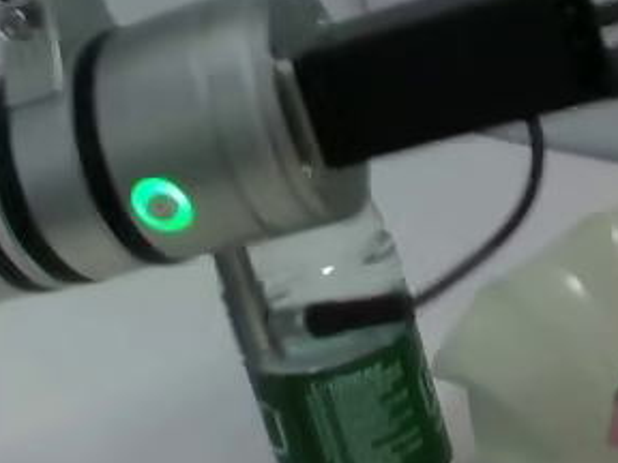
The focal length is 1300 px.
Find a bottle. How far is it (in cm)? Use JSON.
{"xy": [342, 386], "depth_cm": 41.1}
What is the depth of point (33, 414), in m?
0.647
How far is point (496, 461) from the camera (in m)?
0.387
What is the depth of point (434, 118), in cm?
29.8
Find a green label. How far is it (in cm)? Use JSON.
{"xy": [357, 429], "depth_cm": 41.5}
